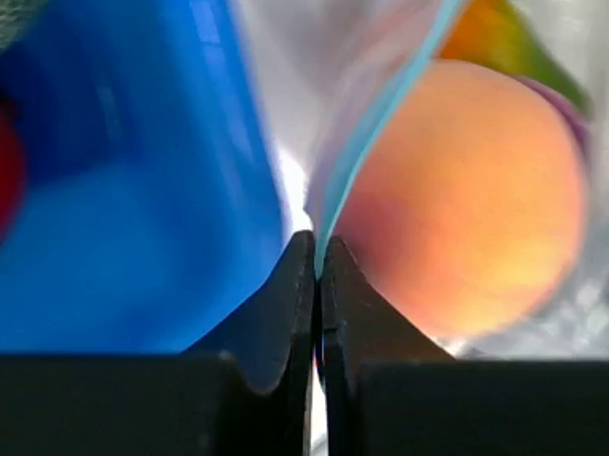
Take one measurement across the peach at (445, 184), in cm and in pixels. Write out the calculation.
Real size ≈ 5.8 cm
Edge pixels: (377, 141), (572, 265)
Size in the image = √((572 - 377)² + (265 - 141)²) = 231 px
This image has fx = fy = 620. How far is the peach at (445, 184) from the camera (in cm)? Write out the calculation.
Distance from the camera = focal length · real size / size in the image = 620 · 5.8 / 231 = 15.6 cm
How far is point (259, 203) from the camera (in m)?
0.165
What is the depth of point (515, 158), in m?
0.147
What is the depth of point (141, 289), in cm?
18.5
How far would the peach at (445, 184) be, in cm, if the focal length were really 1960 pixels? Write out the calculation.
Distance from the camera = focal length · real size / size in the image = 1960 · 5.8 / 231 = 49.2 cm
